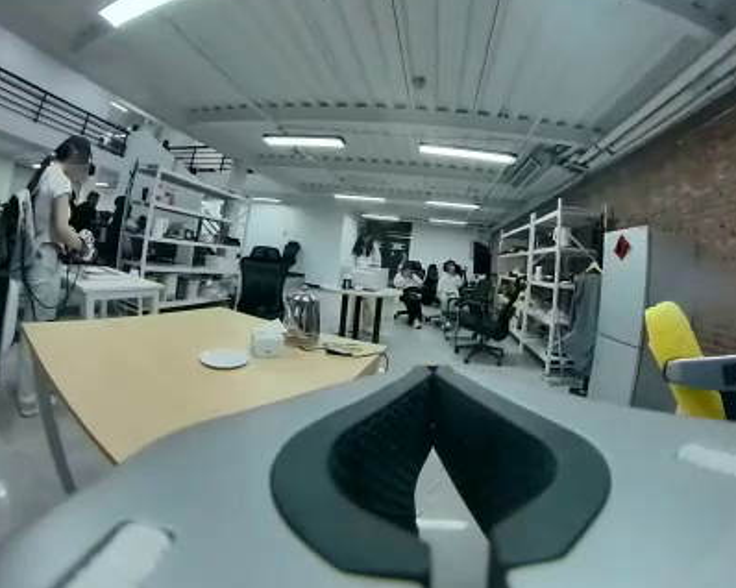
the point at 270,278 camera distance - 2.96 metres
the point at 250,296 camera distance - 2.95 metres
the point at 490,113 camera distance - 2.39 metres
